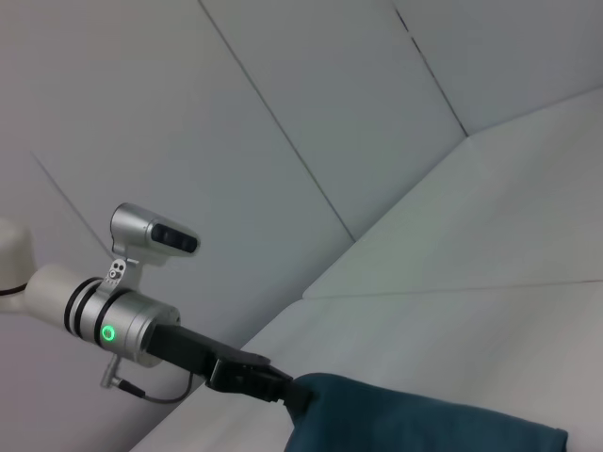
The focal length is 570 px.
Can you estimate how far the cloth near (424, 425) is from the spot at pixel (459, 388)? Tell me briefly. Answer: Just about 7.6 cm.
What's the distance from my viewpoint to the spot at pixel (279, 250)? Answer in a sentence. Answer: It's roughly 108.2 cm from the lens.
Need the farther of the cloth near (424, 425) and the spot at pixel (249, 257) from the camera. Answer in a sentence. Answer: That would be the spot at pixel (249, 257).
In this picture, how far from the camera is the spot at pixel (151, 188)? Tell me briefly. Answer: Somewhere near 97.3 cm.
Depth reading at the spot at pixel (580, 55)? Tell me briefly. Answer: About 104.0 cm.
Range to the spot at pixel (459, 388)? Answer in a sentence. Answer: I'd say 52.6 cm.
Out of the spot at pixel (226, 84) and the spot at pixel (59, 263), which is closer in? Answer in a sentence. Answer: I'd say the spot at pixel (59, 263).
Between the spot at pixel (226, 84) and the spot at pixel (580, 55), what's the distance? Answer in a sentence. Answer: I get 64.2 cm.
